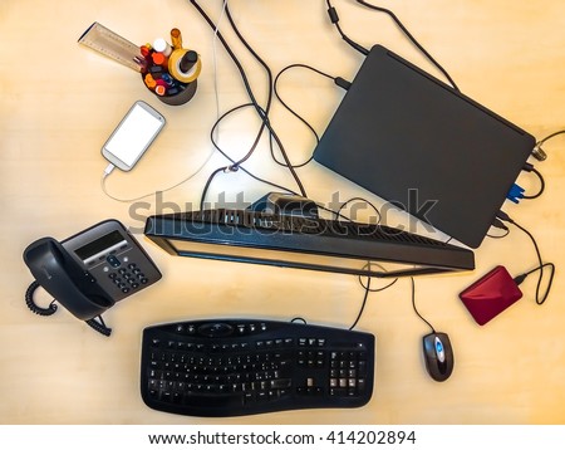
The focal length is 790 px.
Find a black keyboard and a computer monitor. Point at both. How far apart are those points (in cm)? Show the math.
Black keyboard: at (254, 367), depth: about 157.7 cm
Computer monitor: at (305, 244), depth: about 121.8 cm
Gap across the image: about 27.2 cm
Depth gap = 157.7 - 121.8 = 35.9 cm
Straight-line distance = sqrt(gap across the image^2 + depth gap^2) = sqrt(27.2^2 + 35.9^2) = 45.0 cm
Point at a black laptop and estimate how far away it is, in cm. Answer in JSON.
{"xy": [425, 146], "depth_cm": 155.0}
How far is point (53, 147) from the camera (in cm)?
158.7
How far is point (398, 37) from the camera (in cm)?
163.3
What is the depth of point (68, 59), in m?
1.59
